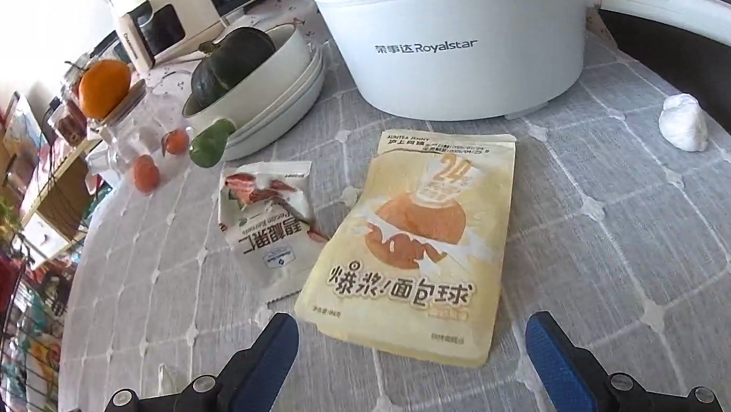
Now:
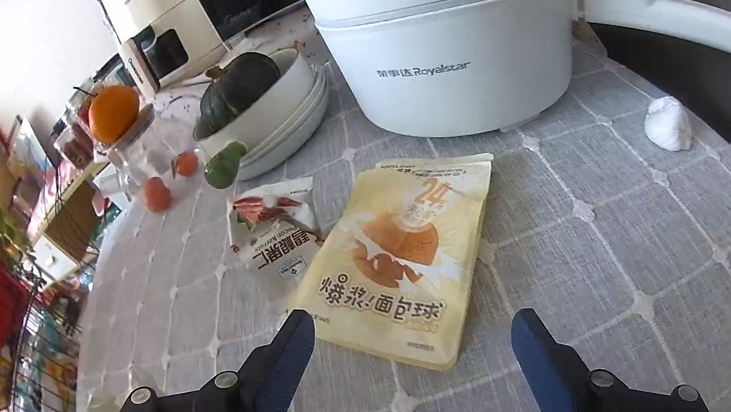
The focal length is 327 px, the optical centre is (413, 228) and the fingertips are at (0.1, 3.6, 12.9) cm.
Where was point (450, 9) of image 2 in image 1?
out of view
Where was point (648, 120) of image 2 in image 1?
[663, 117]
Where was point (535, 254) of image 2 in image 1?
[538, 252]
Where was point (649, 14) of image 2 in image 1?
[669, 6]
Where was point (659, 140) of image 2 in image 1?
[675, 139]
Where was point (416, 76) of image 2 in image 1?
[417, 53]
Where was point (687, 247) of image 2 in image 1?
[700, 254]
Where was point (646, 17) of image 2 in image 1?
[665, 9]
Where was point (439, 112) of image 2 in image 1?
[440, 93]
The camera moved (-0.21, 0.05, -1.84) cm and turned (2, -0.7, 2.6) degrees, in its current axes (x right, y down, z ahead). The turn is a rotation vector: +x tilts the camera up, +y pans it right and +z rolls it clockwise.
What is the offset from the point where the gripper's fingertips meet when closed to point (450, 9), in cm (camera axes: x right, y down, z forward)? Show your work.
Match in image 1: out of view, so can't triangulate
Depth ≈ 15.8 cm
Right of the camera ≈ 2.2 cm
Down from the camera ≈ -12.7 cm
Offset = (right, down, depth) - fingertips = (2.2, -12.7, 15.8) - (0.1, 3.6, 12.9) = (2.1, -16.3, 2.9) cm
Would closing now pinch that exact spot? no
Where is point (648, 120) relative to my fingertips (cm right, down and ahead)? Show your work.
Match in image 1: (663, 117)
Lens distortion: too large to triangulate
Depth ≈ 19.4 cm
Right of the camera ≈ 18.2 cm
Down from the camera ≈ -8.4 cm
Offset = (right, down, depth) - fingertips = (18.2, -8.4, 19.4) - (0.1, 3.6, 12.9) = (18.1, -12.0, 6.5) cm
Would closing now pinch that exact spot? no
